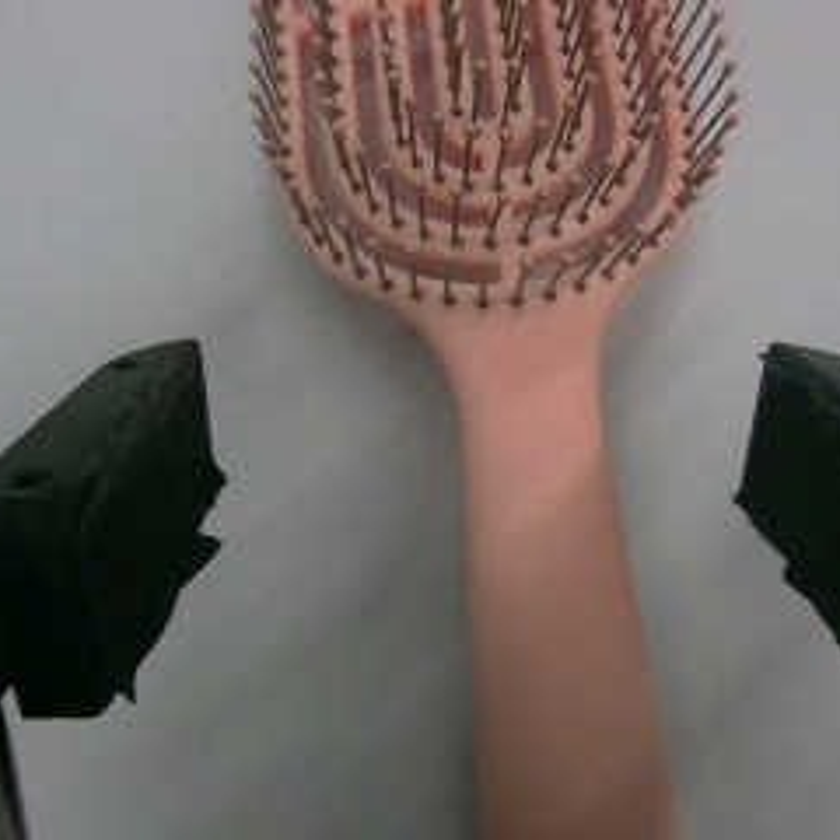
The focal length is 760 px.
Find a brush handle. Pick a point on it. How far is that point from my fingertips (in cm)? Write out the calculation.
Where the fingertips would meet: pixel (464, 387), depth ≈ 10.8 cm
Brush handle: pixel (572, 743), depth ≈ 9.5 cm
Ahead = object depth − fingertip depth = 9.5 − 10.8 = -1.3 cm
Right of the fingertips ≈ 1.3 cm
Down from the fingertips ≈ 4.5 cm
Total distance = √(ahead² + right² + down²) = √((-1.3)² + 1.3² + 4.5²) = 4.9 cm
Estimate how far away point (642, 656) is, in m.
0.09
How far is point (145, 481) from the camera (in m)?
0.08
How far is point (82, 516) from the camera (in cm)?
6.9
